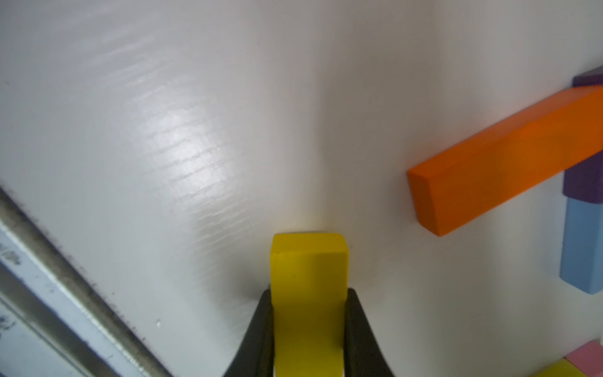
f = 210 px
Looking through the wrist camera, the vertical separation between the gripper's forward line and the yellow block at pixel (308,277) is 2.5 cm up.
